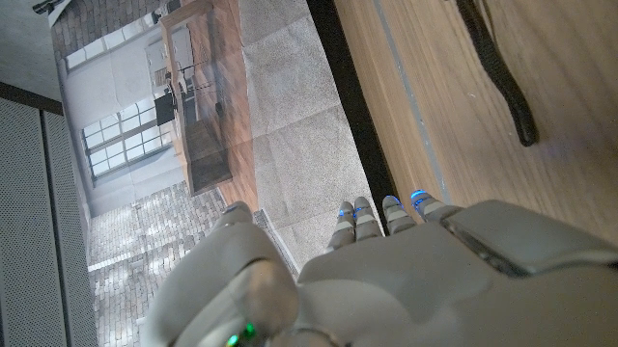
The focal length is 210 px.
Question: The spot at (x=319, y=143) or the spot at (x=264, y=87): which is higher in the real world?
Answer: The spot at (x=264, y=87).

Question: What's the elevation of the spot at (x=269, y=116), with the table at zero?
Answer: 23.7 centimeters.

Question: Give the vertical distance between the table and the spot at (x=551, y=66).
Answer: 0.0 centimeters.

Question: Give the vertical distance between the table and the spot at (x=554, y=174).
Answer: 0.0 centimeters.

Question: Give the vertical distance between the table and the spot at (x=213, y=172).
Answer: 41.4 centimeters.

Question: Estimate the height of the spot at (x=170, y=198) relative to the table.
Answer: 54.9 centimeters.

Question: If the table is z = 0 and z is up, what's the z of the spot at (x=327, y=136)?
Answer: 11.4 centimeters.

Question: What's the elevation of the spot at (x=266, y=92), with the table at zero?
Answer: 22.8 centimeters.

